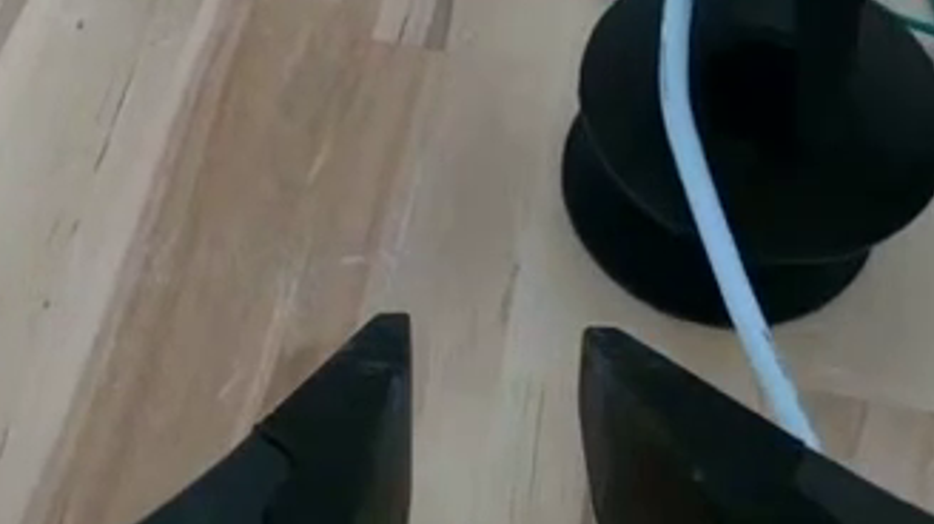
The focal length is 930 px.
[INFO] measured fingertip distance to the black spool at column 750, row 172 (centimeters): 7.8
